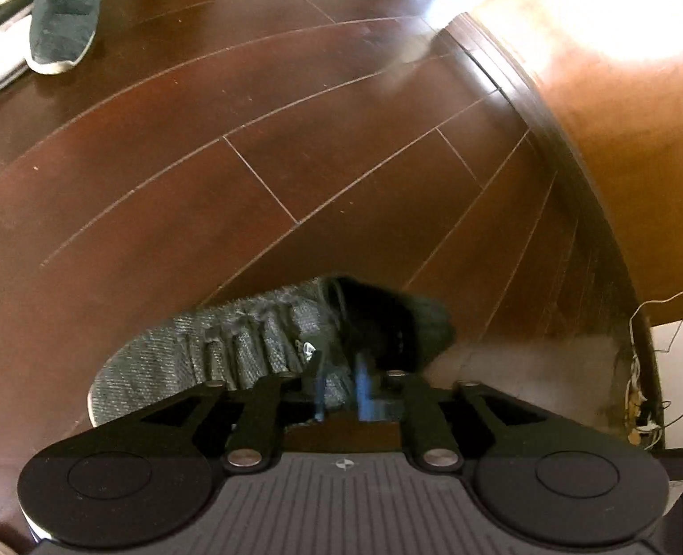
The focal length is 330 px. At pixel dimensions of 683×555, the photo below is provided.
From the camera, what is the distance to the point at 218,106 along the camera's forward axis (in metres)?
0.315

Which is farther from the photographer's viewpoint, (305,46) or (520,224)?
(520,224)

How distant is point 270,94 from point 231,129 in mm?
76

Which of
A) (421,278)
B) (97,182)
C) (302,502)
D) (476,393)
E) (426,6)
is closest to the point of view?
(302,502)

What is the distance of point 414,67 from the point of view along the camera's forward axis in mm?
500

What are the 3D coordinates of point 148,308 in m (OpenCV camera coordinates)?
(-0.160, 0.025, 0.245)

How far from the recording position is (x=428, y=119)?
470 mm

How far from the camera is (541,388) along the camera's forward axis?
0.468 metres

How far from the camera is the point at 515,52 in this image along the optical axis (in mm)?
613

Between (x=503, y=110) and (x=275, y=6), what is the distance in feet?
1.722

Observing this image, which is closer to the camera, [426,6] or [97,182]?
[97,182]

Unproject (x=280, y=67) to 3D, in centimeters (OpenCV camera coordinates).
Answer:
(-7.8, -26.9, 36.5)

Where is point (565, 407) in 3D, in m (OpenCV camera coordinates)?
(0.427, 0.246, 0.501)

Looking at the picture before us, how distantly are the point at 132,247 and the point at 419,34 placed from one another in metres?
0.665

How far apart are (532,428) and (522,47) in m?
0.896

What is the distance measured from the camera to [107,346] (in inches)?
8.73

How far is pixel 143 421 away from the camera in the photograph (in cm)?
6.8

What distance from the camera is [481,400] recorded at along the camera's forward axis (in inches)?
3.18

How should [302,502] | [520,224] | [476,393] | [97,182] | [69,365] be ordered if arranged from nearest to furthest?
[302,502] → [476,393] → [69,365] → [97,182] → [520,224]

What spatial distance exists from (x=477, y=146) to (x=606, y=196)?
525 mm

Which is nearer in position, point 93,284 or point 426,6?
point 93,284

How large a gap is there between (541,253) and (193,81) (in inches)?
24.13

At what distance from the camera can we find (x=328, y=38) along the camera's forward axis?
0.422 m
